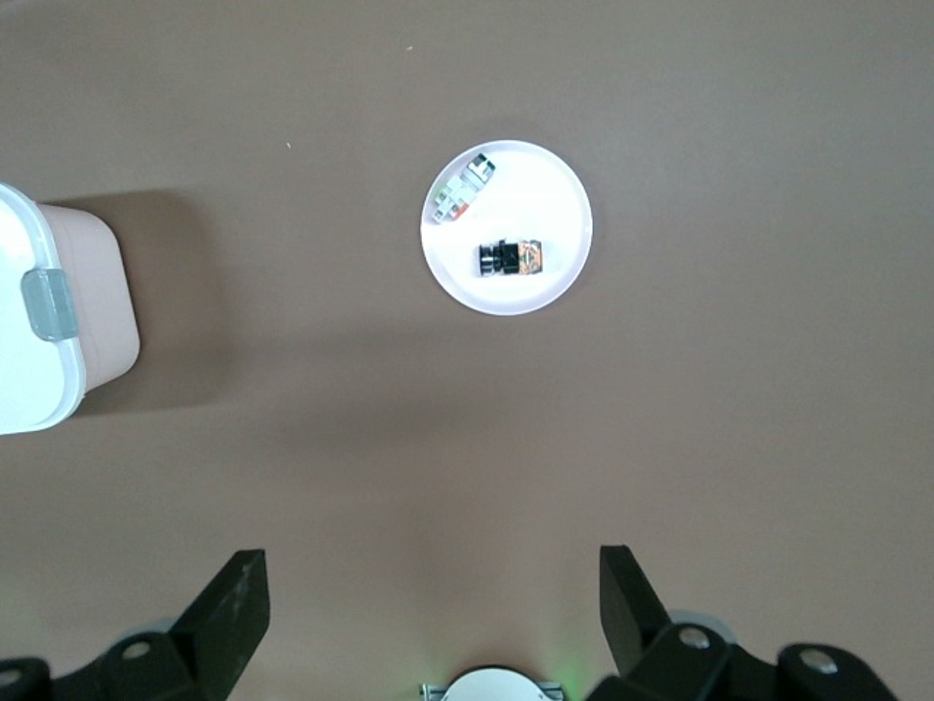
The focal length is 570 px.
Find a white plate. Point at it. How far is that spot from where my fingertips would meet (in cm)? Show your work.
Where the fingertips would meet: at (433, 558), depth ≈ 16.4 cm
White plate: at (533, 197), depth ≈ 61.0 cm
Forward = object depth - fingertip depth = 61.0 - 16.4 = 44.6 cm
Right of the fingertips ≈ 7.9 cm
Down from the fingertips ≈ -22.7 cm
Straight-line distance = √(forward² + right² + down²) = √(44.6² + 7.9² + (-22.7)²) = 50.7 cm
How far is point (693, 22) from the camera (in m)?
0.570
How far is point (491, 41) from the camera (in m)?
0.587
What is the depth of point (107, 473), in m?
0.720
